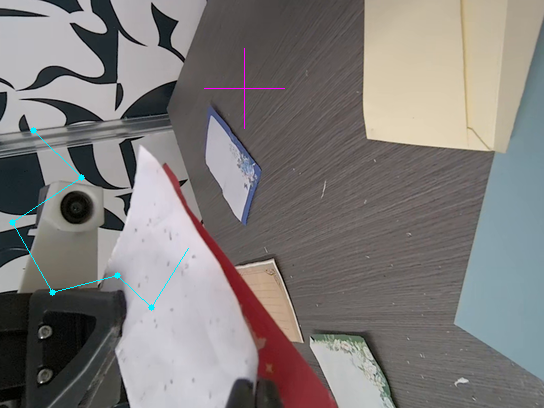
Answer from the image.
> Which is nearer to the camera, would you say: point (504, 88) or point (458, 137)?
Point (504, 88)
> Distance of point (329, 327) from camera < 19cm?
No
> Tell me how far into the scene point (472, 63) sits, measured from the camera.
23.5cm
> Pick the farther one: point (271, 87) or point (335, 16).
Point (271, 87)
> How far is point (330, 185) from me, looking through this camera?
38.9cm
